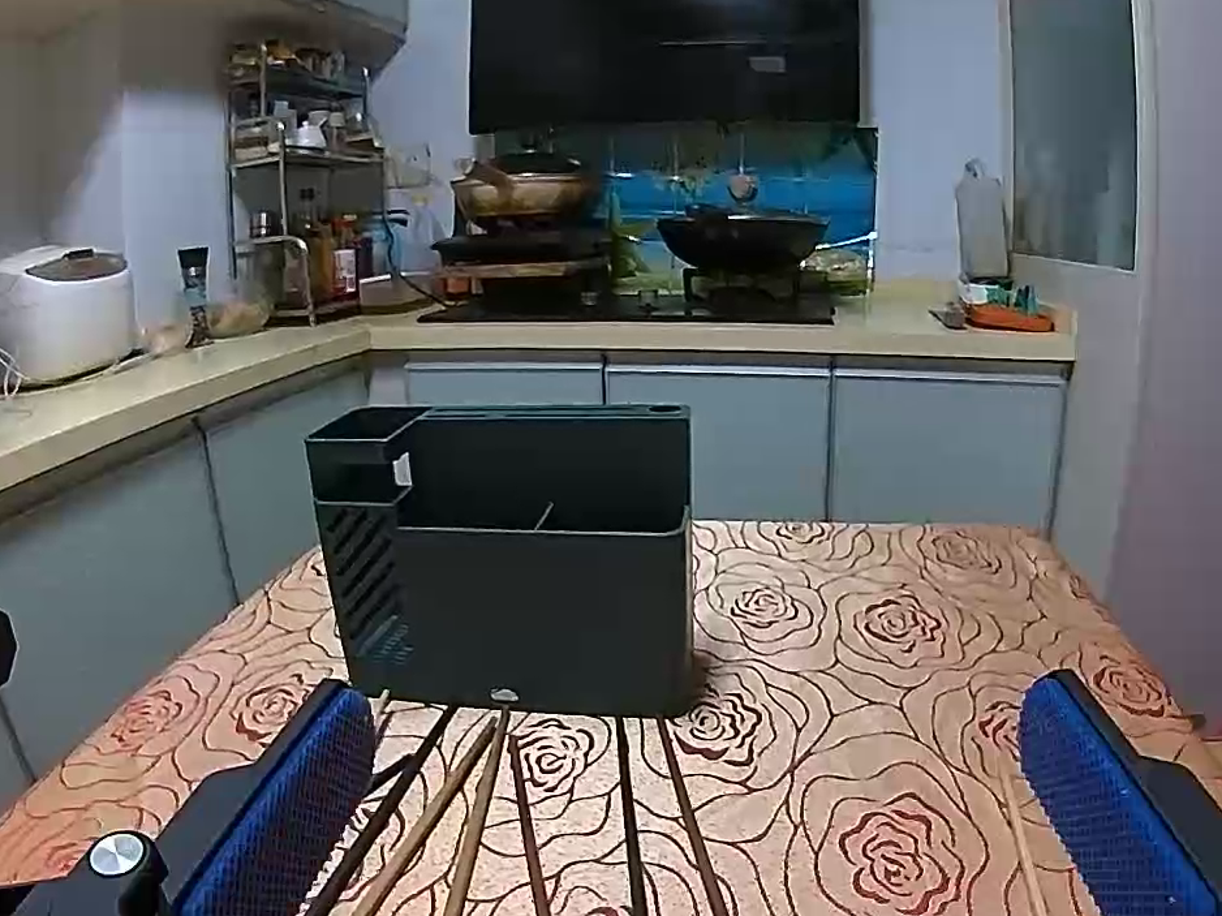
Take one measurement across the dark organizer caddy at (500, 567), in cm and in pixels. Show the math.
Real size ~ 16.9 cm
Edge pixels: (499, 409), (501, 703)
Size in the image = sqrt((501 - 499)**2 + (703 - 409)**2) = 294 px
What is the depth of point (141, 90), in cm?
108.3
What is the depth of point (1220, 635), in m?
0.977
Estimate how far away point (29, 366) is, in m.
0.904
